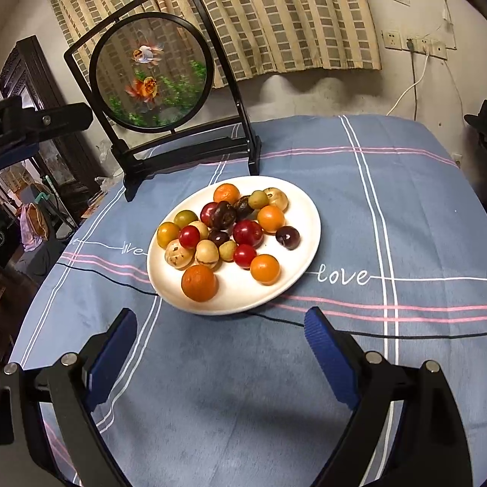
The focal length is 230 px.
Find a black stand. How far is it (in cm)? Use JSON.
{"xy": [247, 146], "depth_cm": 44.6}
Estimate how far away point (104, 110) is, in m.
0.455
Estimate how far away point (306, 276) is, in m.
0.273
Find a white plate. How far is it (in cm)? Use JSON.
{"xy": [240, 293], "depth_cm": 28.4}
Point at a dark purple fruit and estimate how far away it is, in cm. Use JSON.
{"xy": [224, 216], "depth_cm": 33.7}
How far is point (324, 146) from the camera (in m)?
0.419
